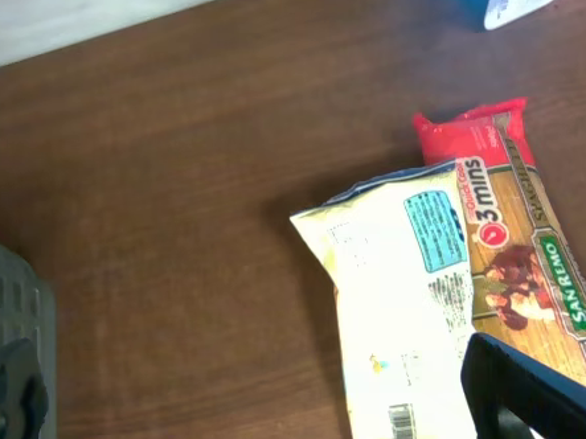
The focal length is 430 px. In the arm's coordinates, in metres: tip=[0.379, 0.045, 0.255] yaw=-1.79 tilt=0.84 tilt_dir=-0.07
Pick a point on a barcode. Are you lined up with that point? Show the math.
Barcode: at (401, 414)
Going straight down, the gripper lands at: (307, 372)
Gap right in the picture ~ 0.066 m
Gap up in the picture ~ -0.028 m
Picture right, in the arm's axes = (cos(yaw), sin(yaw)) = (cos(-1.79), sin(-1.79)) = (-0.217, -0.976)
Picture up, in the arm's axes = (-sin(yaw), cos(yaw)) = (0.976, -0.217)
Move = gap right * picture right + gap up * picture up = 0.066 * (-0.217, -0.976) + (-0.028) * (0.976, -0.217) = (-0.042, -0.058) m
New position = tip + move = (0.379, 0.045) + (-0.042, -0.058) = (0.337, -0.013) m
Length of the move = sqrt((-0.042)**2 + (-0.058)**2) = 0.072 m
Lined up (within 0.02 m)? 0.072 >= 0.02, so no
